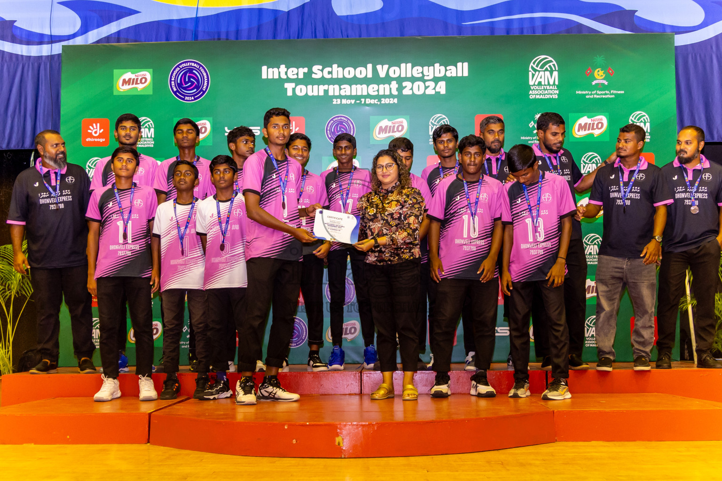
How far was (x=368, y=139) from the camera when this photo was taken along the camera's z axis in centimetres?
547

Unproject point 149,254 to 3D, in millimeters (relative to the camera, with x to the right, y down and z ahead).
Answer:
(-1523, 103, 4051)

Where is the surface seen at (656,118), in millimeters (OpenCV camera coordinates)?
(2815, -1165, 5348)

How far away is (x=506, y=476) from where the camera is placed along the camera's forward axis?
8.86ft

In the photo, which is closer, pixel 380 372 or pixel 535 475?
pixel 535 475

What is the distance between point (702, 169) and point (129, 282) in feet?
14.6

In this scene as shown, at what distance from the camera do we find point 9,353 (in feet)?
18.5

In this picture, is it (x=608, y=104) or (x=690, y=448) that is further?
(x=608, y=104)

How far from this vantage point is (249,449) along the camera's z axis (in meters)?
3.08

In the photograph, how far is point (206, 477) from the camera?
273cm

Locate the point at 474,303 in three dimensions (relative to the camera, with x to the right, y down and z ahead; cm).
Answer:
(79, 43, 389)

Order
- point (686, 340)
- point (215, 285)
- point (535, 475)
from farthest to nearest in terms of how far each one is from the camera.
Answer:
point (686, 340) → point (215, 285) → point (535, 475)

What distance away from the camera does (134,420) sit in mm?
3432

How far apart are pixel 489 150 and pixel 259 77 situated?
2.38 m

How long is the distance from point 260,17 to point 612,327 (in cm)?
451

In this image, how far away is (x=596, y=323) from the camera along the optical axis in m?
4.30

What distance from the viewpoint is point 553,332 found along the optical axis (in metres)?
3.87

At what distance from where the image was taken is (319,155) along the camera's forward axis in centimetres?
548

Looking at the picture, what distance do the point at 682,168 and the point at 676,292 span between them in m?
0.99

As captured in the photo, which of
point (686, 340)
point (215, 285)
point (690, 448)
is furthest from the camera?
point (686, 340)

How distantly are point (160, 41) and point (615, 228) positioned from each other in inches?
188

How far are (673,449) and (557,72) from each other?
3567mm

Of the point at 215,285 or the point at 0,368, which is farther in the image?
the point at 0,368
